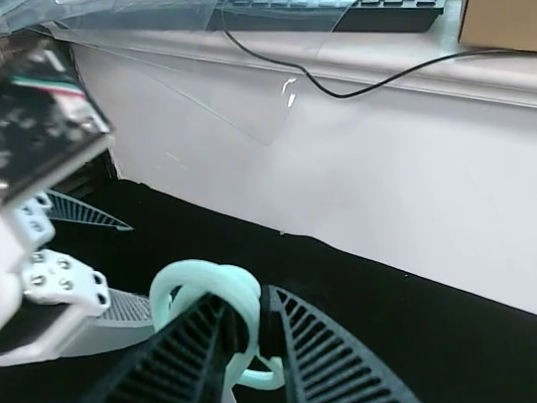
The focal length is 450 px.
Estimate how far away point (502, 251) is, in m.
0.460
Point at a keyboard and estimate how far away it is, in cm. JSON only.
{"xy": [355, 6], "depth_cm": 39.6}
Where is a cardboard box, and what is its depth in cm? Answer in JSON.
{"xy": [525, 16], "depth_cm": 30.1}
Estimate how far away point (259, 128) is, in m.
0.540
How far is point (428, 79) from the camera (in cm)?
37.3
